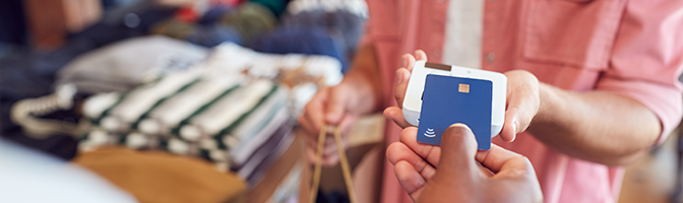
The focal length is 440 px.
Input: Quick check: width of the blue credit card (centimetres)?
Output: 5.3cm
Input: Estimate how far from the lens the blue credit card is. (in centimetres)
Output: 33.0cm
